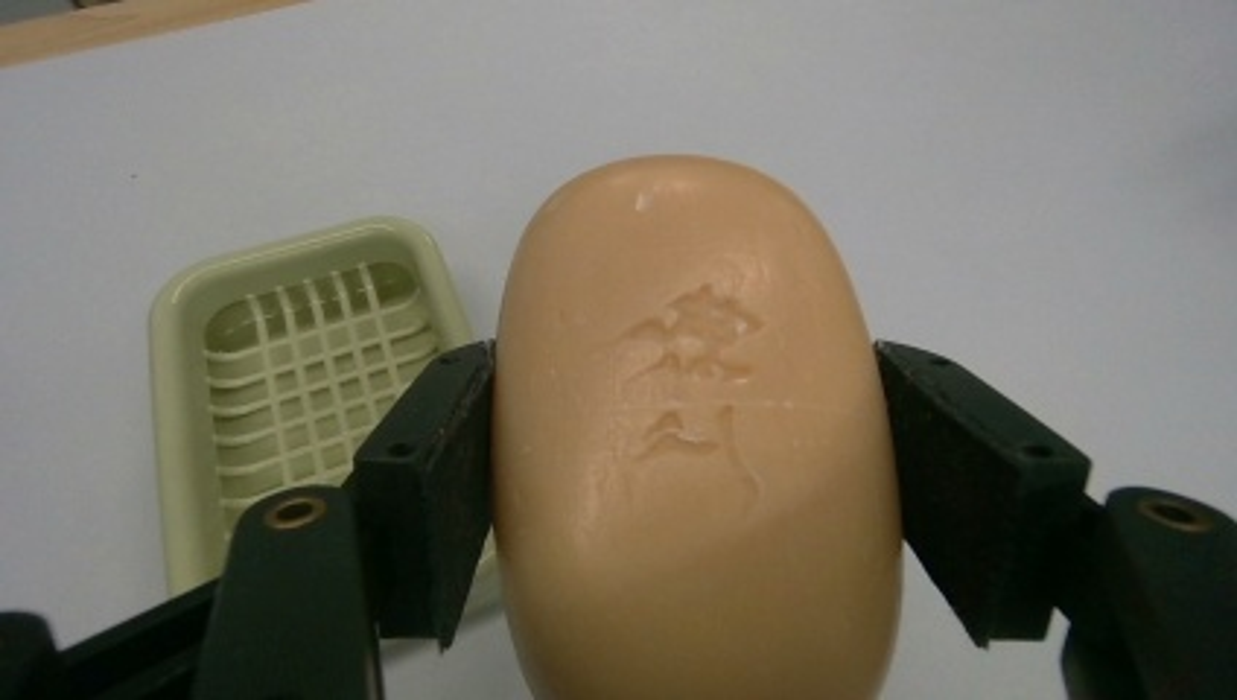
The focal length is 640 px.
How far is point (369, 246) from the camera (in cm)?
20.4
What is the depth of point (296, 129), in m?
0.267
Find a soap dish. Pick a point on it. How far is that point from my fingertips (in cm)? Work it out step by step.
Where the fingertips would meet: pixel (672, 392), depth: about 11.4 cm
Soap dish: pixel (301, 325), depth: about 20.3 cm
Ahead = object depth - fingertip depth = 20.3 - 11.4 = 8.9 cm
Right of the fingertips: about -11.2 cm
Down from the fingertips: about -1.6 cm
Total distance = sqrt(ahead^2 + right^2 + down^2) = sqrt(8.9^2 + (-11.2)^2 + (-1.6)^2) = 14.4 cm
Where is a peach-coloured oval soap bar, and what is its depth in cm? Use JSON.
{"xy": [698, 529], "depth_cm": 7.1}
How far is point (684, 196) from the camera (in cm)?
8.8
